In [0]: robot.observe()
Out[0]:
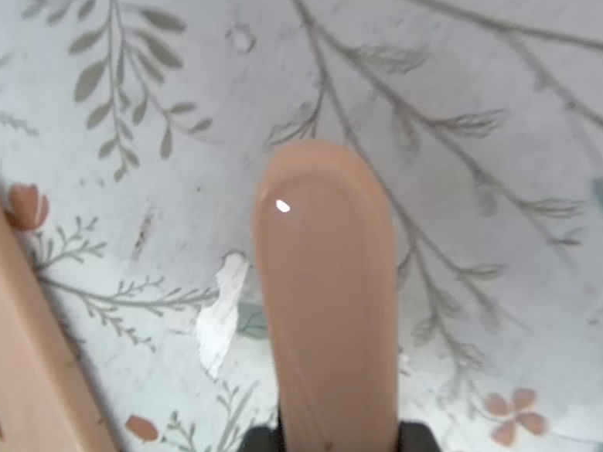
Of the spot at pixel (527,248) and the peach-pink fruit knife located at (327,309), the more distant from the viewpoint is the spot at pixel (527,248).
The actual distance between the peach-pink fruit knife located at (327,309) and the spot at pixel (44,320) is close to 9 centimetres.
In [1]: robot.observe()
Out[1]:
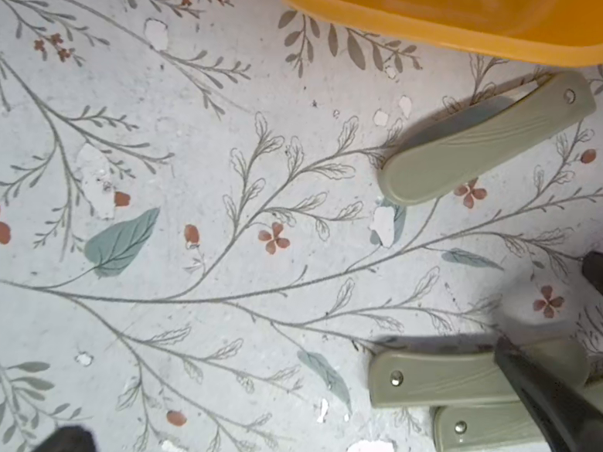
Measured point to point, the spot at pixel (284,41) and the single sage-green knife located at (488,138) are 9 centimetres apart.
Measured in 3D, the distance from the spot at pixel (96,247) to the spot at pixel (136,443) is 8 centimetres.
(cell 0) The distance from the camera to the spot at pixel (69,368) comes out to 14 centimetres.
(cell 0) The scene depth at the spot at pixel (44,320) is 14 centimetres.
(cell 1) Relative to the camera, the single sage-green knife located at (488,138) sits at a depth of 21 centimetres.
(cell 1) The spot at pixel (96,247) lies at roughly 22 centimetres from the camera.
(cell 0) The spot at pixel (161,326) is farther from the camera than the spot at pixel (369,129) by 2 centimetres.
